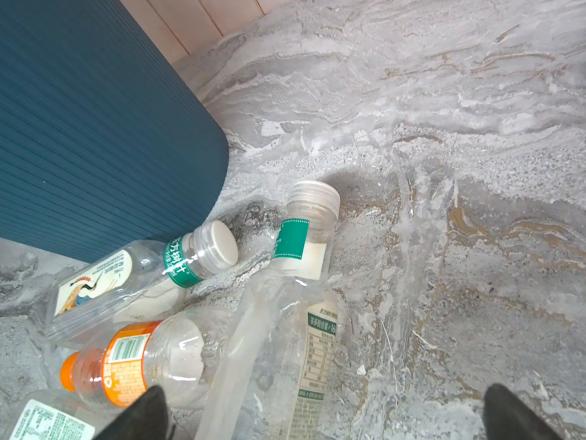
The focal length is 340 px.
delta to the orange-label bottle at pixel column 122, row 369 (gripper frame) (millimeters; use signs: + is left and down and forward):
(134, 105, 98)
